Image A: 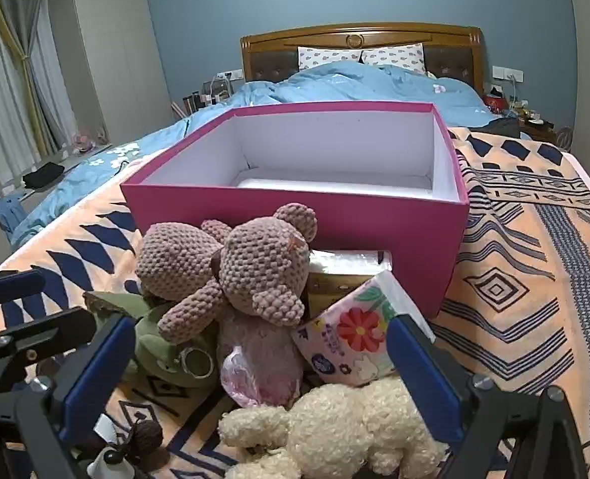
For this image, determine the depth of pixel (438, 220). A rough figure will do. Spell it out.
sixteen centimetres
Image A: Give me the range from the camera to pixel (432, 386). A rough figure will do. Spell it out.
eight centimetres
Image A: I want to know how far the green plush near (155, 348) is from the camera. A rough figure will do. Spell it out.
sixteen centimetres
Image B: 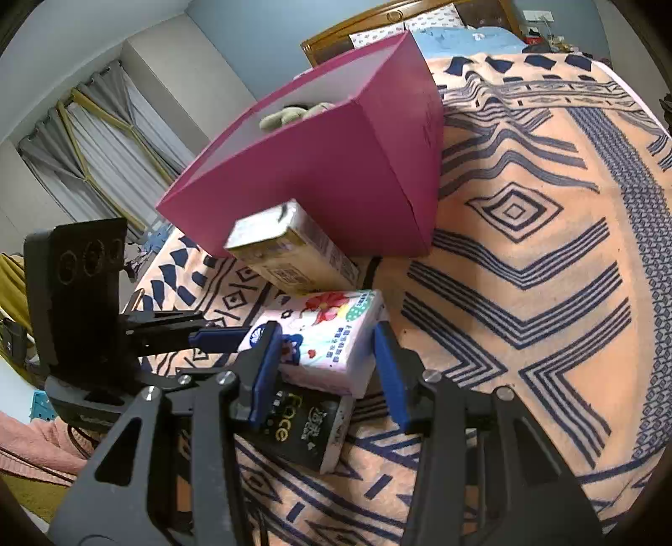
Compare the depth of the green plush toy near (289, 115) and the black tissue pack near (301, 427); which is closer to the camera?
the black tissue pack
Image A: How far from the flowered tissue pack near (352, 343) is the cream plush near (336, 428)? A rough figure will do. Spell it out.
five centimetres
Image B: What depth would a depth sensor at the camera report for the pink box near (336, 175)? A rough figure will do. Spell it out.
twelve centimetres
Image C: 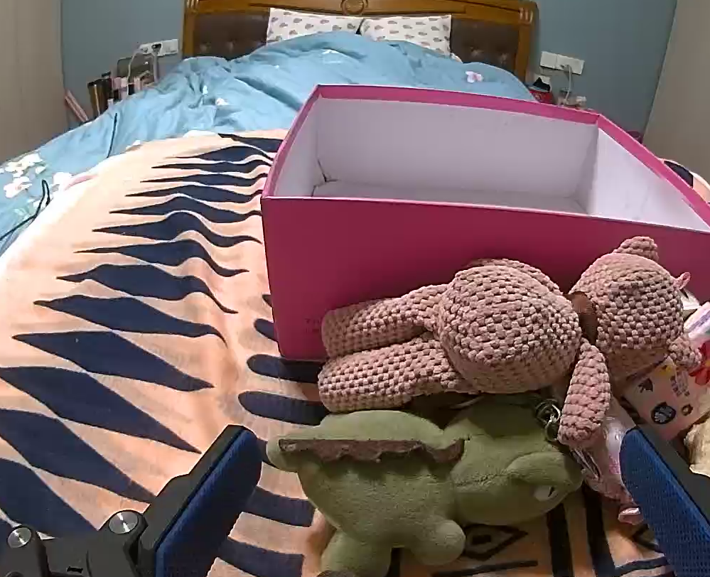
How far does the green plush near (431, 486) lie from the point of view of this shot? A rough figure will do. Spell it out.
fourteen centimetres
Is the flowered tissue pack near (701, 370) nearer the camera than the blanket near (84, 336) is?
yes
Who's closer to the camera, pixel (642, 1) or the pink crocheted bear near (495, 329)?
the pink crocheted bear near (495, 329)
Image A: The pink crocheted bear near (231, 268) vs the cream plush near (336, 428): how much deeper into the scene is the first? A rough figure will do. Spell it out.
four centimetres
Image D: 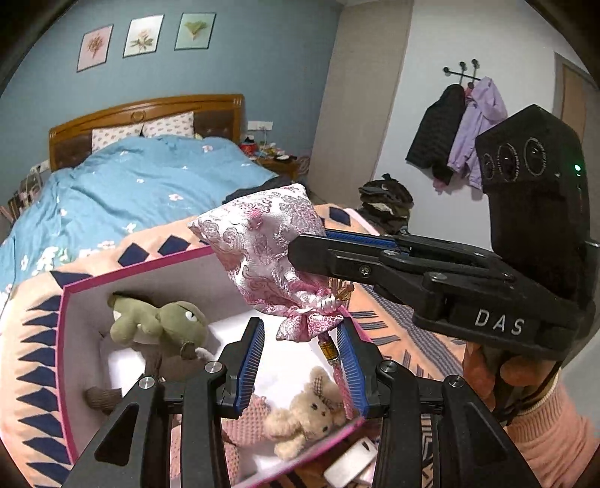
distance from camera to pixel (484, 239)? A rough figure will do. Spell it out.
one hundred three centimetres
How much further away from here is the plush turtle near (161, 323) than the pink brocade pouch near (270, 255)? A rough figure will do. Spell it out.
nine centimetres
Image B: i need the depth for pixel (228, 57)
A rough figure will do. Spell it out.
one hundred seventy-seven centimetres
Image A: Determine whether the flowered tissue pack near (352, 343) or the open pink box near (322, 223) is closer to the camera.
the flowered tissue pack
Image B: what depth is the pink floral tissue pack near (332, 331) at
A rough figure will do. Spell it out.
eleven centimetres
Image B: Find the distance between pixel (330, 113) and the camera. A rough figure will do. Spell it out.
nine centimetres
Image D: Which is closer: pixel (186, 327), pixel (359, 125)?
pixel (186, 327)
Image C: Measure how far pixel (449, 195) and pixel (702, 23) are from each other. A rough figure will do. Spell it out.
two hundred three centimetres
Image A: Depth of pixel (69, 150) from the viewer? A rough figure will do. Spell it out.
one hundred eighty-one centimetres
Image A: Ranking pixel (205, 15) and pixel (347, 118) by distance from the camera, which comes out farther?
pixel (205, 15)
